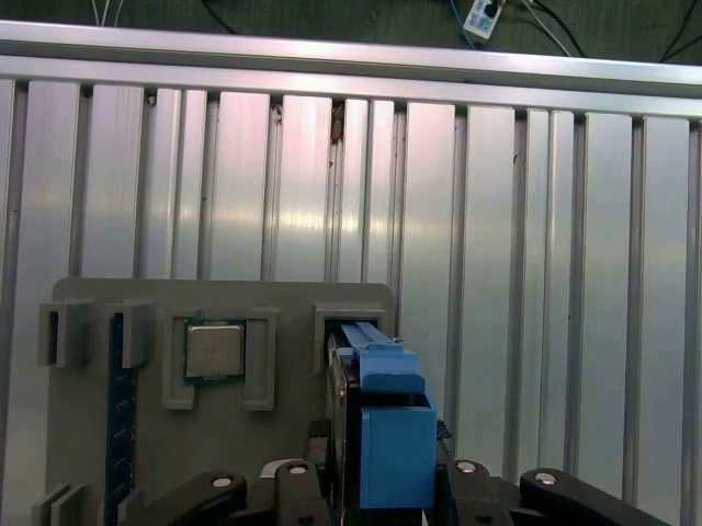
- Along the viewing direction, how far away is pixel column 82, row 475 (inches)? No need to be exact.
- About 10 in
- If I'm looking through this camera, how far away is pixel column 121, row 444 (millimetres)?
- About 245 mm
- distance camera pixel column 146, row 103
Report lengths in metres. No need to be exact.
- About 0.28 m
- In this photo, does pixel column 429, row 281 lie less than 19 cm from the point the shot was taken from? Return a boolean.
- False
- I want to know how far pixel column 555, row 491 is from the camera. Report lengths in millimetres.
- About 105 mm
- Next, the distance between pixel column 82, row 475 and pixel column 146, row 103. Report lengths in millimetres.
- About 234 mm
